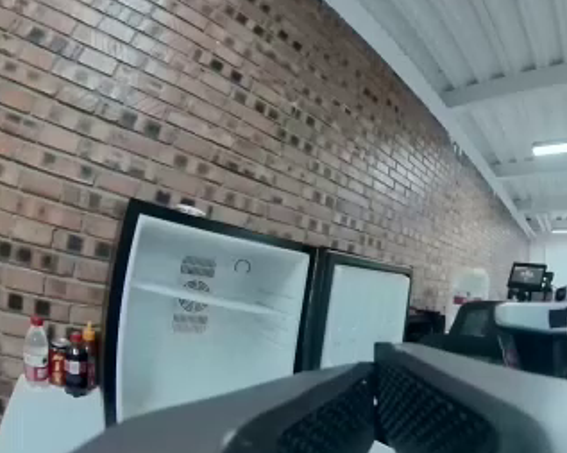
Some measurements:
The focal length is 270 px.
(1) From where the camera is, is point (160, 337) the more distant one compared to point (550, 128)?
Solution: nope
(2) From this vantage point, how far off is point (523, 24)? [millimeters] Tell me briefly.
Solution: Around 1002 millimeters.
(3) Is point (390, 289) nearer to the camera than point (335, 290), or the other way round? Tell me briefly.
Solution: Should be point (335, 290).
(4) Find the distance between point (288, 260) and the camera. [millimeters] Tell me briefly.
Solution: Approximately 675 millimeters.
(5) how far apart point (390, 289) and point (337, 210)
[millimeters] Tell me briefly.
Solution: Estimated: 504 millimeters.
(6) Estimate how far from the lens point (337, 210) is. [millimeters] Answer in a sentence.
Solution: It's roughly 1158 millimeters from the lens.
